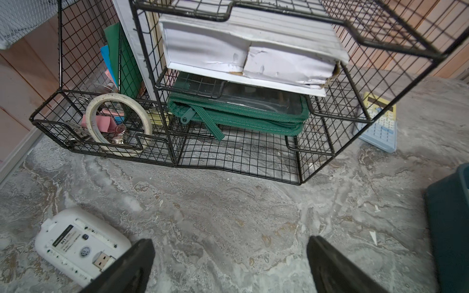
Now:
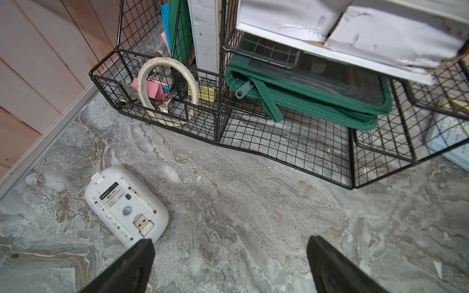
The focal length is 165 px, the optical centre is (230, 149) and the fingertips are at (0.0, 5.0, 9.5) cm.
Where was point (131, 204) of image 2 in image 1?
[89, 244]
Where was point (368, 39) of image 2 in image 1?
[271, 68]
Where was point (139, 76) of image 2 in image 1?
[87, 113]
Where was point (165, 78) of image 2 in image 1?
[116, 111]
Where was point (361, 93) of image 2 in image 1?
[287, 105]
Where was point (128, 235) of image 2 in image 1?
[88, 277]
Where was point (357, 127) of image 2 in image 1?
[287, 134]
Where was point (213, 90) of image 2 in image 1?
[167, 115]
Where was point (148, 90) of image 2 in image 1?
[99, 125]
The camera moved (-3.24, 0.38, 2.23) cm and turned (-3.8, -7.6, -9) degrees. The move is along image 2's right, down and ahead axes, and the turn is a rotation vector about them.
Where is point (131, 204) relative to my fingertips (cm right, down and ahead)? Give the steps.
Same point in image 1: (89, 244)
Lens distortion: small
Corrected for the turn = (89, 244) rotated by (3.8, 7.6, 9) degrees = (116, 203)
Parallax in x = 116 - 131 = -15 px
Pixels from centre = 116 - 230 = -114 px
Depth = (focal length · move right - pixels from centre · move ahead) / parallax = (165 · (-3.24) - (-114) · 2.23) / (-15) = (-534.6 - (-254.22)) / (-15) = -280.38 / (-15) = 18.7 cm
Right of the camera ≈ -11.3 cm
Down from the camera ≈ 5.9 cm
Offset = (right, down, depth) - fingertips = (-11.3, 5.9, 18.7) - (0.0, 5.0, 9.5) = (-11.3, 0.9, 9.2) cm
Would closing now pinch that exact spot? no
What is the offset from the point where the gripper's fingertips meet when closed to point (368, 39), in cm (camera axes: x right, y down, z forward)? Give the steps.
Same point in image 1: (271, 68)
Lens distortion: small
Corrected for the turn = (271, 68) rotated by (3.8, 7.6, 9) degrees = (311, 59)
Parallax in x = 311 - 368 = -57 px
Pixels from centre = 311 - 230 = 81 px
Depth = (focal length · move right - pixels from centre · move ahead) / parallax = (165 · (-3.24) - 81 · 2.23) / (-57) = (-534.6 - 180.63) / (-57) = -715.23 / (-57) = 12.5 cm
Right of the camera ≈ 10.5 cm
Down from the camera ≈ -7.8 cm
Offset = (right, down, depth) - fingertips = (10.5, -7.8, 12.5) - (0.0, 5.0, 9.5) = (10.5, -12.8, 3.0) cm
Would closing now pinch that exact spot? no
